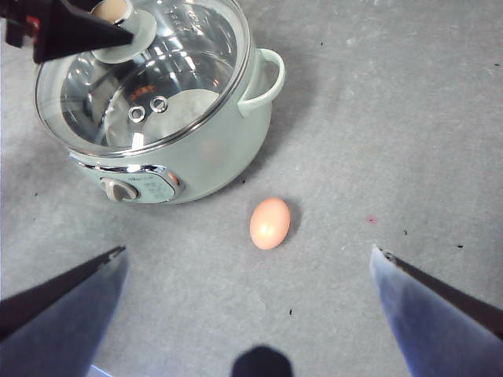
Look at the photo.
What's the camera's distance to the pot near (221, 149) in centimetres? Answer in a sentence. Its depth is about 36.7cm.
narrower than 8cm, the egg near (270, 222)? Yes.
